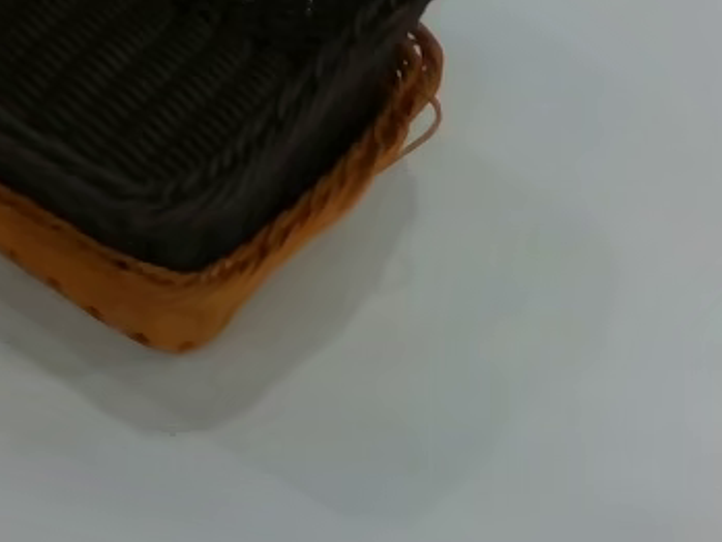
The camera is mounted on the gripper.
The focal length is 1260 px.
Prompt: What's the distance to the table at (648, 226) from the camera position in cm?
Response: 61.2

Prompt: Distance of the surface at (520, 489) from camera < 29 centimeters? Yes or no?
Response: no

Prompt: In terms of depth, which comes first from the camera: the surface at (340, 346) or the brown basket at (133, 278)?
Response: brown basket at (133, 278)

